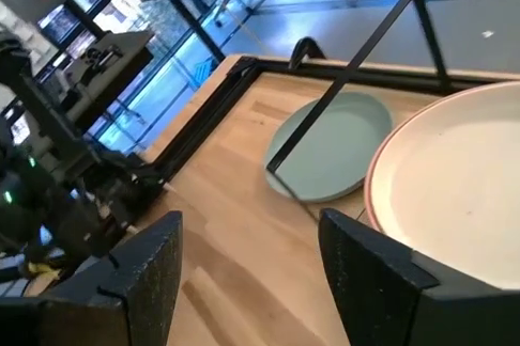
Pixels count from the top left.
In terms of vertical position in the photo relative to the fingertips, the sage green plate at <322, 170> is further up.
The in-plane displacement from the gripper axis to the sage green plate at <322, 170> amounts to 13.0cm to the right and 11.9cm down.
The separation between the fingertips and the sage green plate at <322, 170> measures 39.2cm.
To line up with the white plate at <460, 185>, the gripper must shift right.
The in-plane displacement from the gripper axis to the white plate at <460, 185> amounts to 20.7cm to the right and 7.1cm down.
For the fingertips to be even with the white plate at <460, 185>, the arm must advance 19.1cm.
